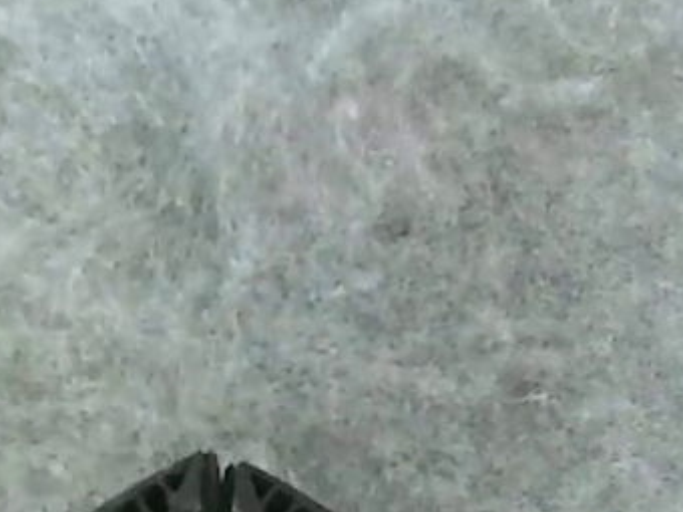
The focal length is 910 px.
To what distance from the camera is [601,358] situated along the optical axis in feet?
0.536

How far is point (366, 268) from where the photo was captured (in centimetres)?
15.4

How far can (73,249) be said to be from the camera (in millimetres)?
141

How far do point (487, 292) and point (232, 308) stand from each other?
0.147 feet

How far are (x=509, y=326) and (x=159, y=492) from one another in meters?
0.070

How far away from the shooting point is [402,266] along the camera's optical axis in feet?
0.513

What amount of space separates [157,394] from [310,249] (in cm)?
3.5

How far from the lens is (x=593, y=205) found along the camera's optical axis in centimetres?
16.9

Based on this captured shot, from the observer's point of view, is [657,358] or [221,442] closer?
[221,442]

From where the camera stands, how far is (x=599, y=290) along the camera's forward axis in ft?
0.544

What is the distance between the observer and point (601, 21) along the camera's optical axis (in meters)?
0.177

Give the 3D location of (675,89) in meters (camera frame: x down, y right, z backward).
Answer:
(-0.030, 0.061, -0.178)

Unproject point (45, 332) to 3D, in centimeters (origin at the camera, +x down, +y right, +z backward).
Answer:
(1.2, -4.6, -13.7)

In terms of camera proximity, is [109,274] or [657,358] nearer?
[109,274]

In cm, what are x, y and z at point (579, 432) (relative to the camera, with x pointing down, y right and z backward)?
(3.0, 4.1, -15.9)

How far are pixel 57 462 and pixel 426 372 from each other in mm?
62

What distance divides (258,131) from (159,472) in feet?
0.197

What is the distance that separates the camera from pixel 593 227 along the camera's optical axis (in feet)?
0.551

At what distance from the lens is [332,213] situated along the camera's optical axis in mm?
155

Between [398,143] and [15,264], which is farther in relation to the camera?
[398,143]

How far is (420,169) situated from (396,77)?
0.017 m
